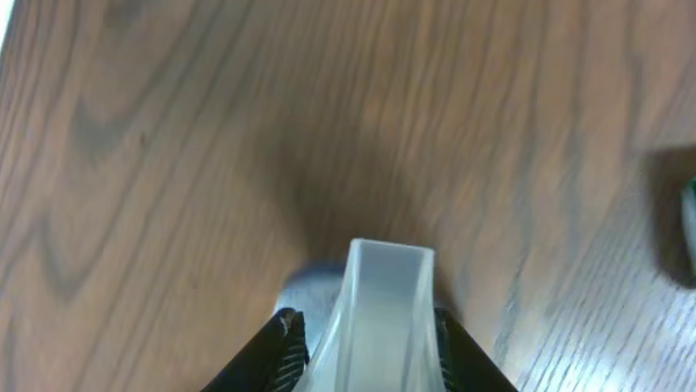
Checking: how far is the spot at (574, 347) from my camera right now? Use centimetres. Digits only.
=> 20.9
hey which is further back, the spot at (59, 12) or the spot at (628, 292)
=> spot at (59, 12)
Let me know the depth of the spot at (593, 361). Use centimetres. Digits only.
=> 20.7
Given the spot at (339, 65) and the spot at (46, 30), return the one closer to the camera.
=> spot at (339, 65)
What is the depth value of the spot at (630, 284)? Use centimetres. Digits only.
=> 20.0
